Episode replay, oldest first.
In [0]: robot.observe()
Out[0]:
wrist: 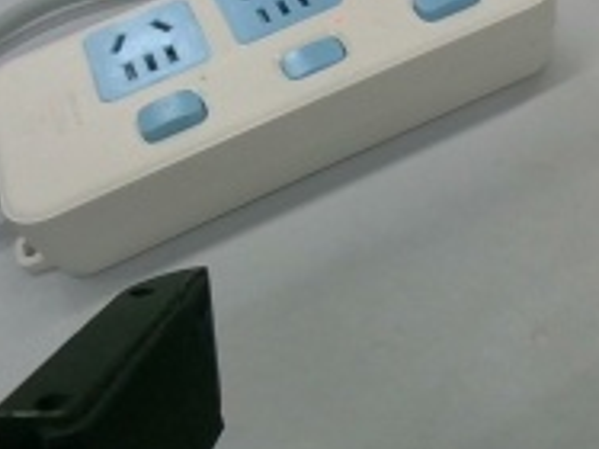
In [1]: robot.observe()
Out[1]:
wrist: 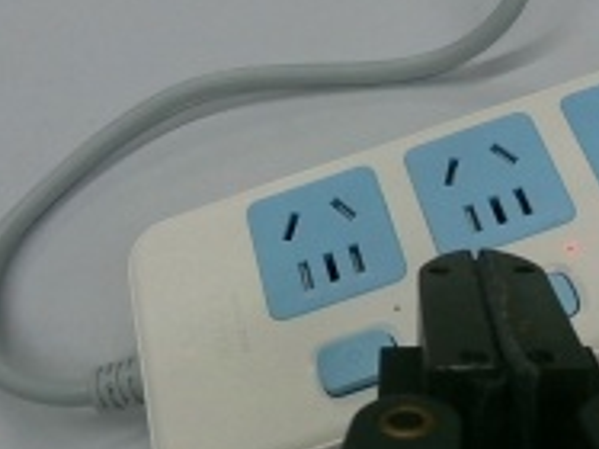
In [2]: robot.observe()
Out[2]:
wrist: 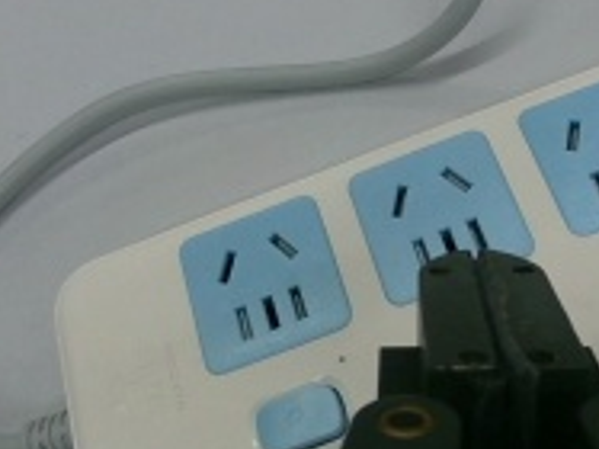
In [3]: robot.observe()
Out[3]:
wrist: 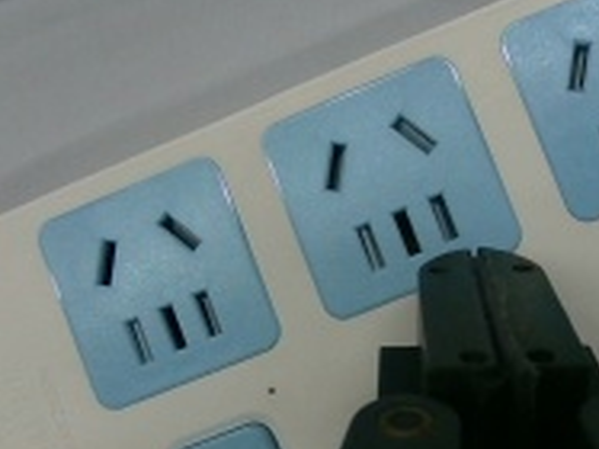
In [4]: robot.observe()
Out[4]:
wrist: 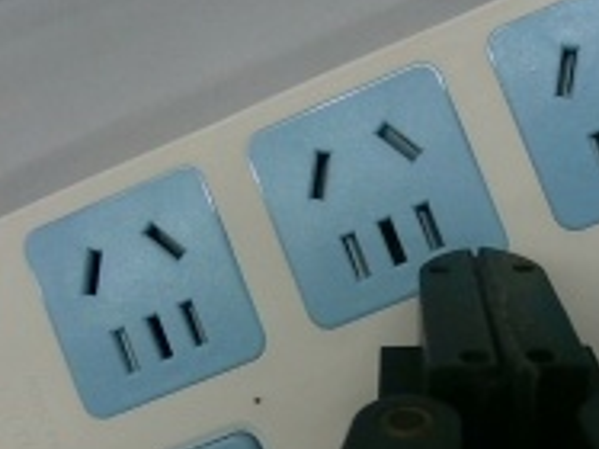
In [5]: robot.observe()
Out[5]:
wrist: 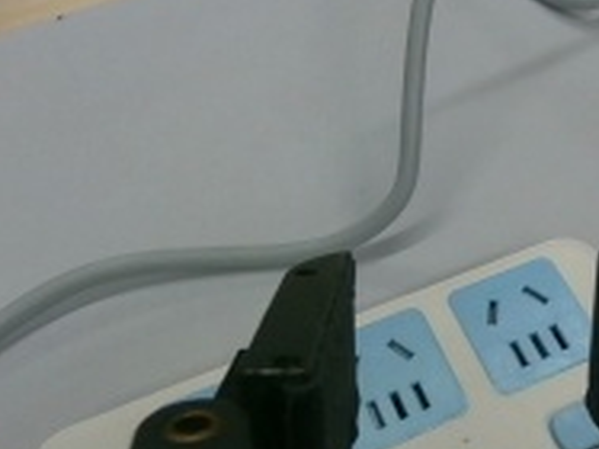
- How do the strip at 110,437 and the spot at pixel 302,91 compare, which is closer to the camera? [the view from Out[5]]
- The strip at 110,437
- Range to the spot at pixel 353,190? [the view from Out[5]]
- Approx. 26.1 centimeters
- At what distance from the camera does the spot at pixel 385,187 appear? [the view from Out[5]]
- Approx. 26.0 centimeters
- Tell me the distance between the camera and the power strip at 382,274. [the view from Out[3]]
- Approx. 11.2 centimeters
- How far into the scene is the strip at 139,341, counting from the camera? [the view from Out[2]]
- Approx. 16.3 centimeters
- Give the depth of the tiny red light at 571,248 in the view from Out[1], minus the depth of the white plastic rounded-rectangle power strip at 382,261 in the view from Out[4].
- 4.2 centimeters
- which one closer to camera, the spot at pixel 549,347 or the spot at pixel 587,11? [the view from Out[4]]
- The spot at pixel 549,347
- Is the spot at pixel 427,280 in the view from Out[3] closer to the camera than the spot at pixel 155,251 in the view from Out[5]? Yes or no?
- Yes
